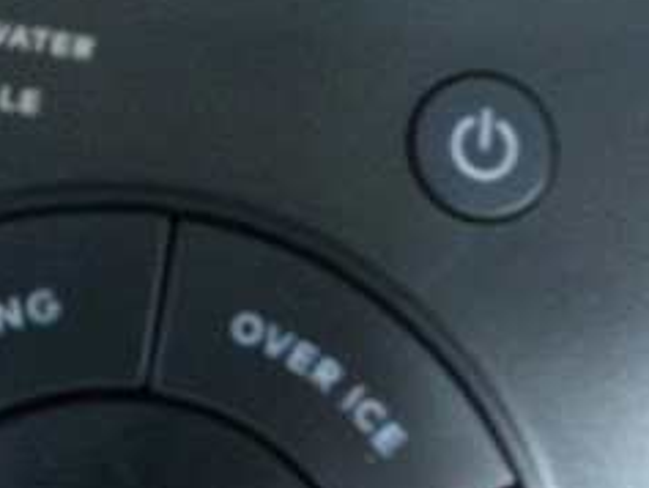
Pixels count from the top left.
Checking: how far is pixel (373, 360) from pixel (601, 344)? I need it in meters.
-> 0.019 m
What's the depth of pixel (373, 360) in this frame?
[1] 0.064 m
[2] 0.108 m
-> 1
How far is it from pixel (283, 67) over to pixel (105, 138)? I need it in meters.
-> 0.015 m
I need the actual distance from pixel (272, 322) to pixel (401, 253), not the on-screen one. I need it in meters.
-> 0.012 m
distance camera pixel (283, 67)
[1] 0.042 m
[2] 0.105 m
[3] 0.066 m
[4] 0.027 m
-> 3
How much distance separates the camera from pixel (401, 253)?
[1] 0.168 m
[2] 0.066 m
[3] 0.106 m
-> 2
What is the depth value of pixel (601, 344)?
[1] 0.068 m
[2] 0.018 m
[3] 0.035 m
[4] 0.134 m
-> 1
